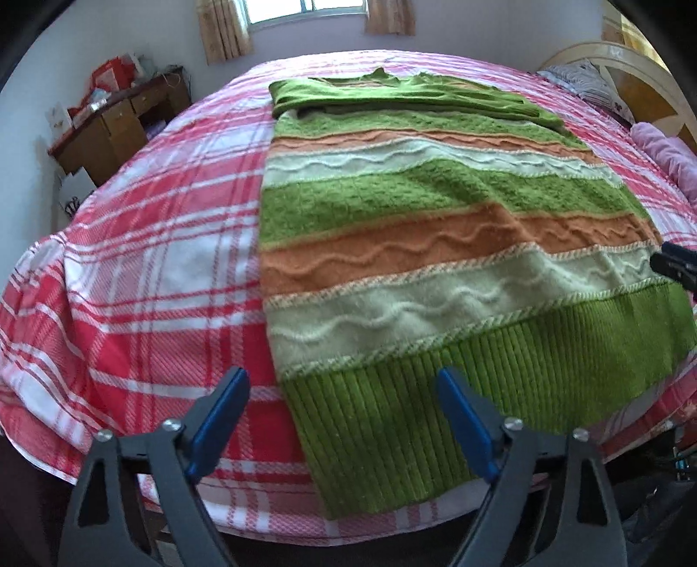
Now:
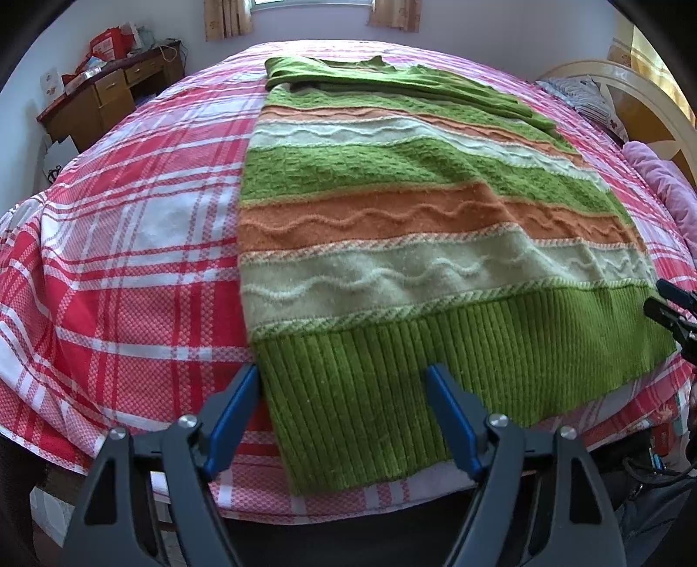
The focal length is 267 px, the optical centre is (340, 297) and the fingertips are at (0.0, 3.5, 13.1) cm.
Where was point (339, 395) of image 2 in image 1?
[366, 427]
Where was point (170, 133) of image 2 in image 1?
[183, 171]
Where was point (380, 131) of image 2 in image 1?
[391, 156]
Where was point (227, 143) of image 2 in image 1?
[241, 180]
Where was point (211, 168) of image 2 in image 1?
[227, 208]
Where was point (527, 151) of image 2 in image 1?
[538, 157]
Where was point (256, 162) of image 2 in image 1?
[271, 202]
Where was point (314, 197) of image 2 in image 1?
[332, 235]
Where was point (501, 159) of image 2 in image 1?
[514, 172]
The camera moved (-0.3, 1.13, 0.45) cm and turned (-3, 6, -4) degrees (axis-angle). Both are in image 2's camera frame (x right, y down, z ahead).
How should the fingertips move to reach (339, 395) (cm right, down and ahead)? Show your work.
Match in image 1: (366, 427)
Lens distortion: too large to triangulate
Estimated depth: about 10.5 cm
Right of the camera: about 0.0 cm
Down from the camera: about 4.0 cm
Offset = (right, down, depth) - fingertips = (0.0, 4.0, 10.5) - (0.0, 3.5, 13.1) = (0.0, 0.5, -2.6) cm
If I closed now, would that point be between the fingertips? maybe
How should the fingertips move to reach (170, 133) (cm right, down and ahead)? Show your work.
Match in image 1: (183, 171)
Lens distortion: too large to triangulate
Estimated depth: about 18.4 cm
Right of the camera: about -16.5 cm
Down from the camera: about -16.0 cm
Offset = (right, down, depth) - fingertips = (-16.5, -16.0, 18.4) - (0.0, 3.5, 13.1) = (-16.5, -19.5, 5.3) cm
If I closed now, would that point be between the fingertips? no
